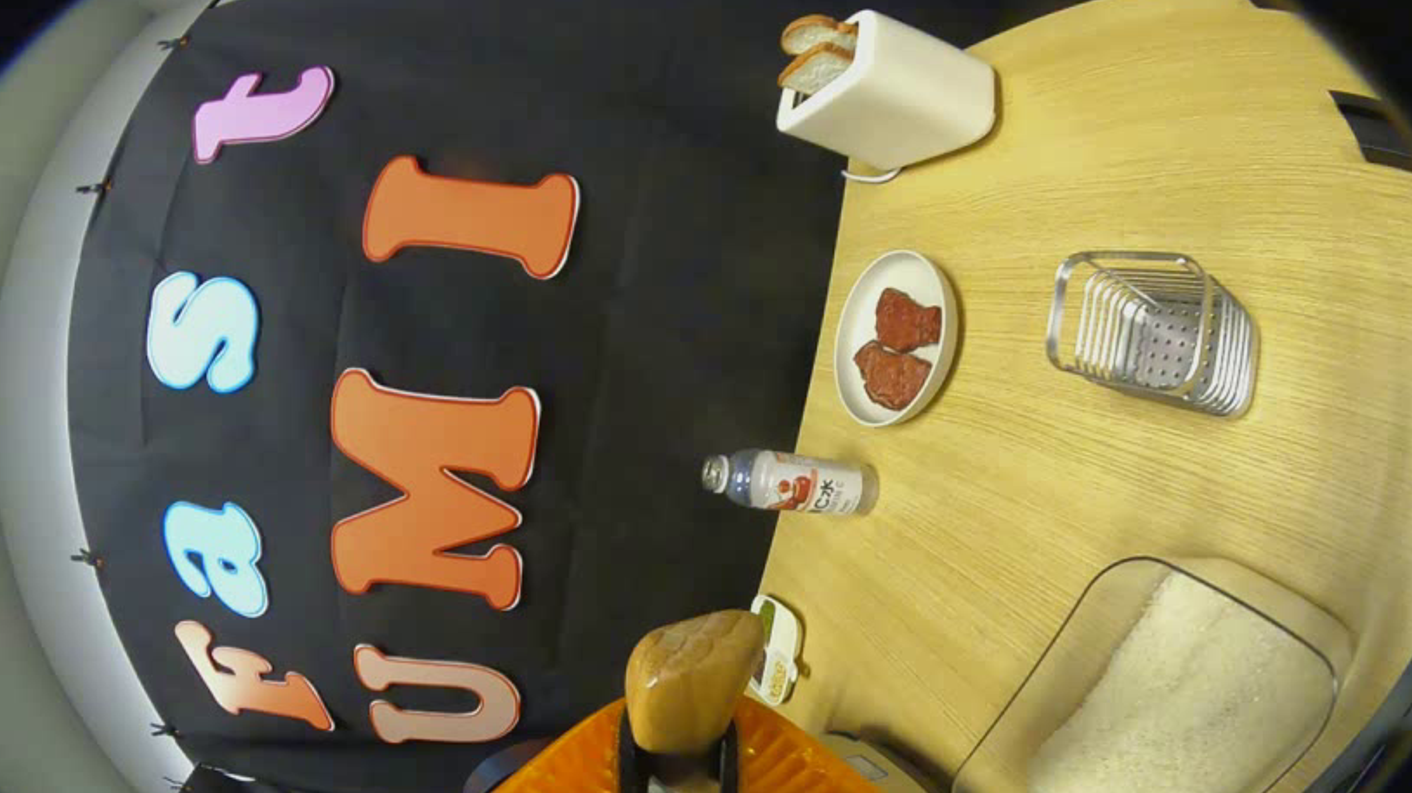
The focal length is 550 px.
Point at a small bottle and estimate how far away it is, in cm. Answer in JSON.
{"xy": [771, 479], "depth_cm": 55.7}
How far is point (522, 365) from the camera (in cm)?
72.3
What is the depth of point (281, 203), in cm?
57.4
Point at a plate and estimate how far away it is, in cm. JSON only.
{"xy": [901, 271], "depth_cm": 54.7}
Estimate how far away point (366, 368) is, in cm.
67.5
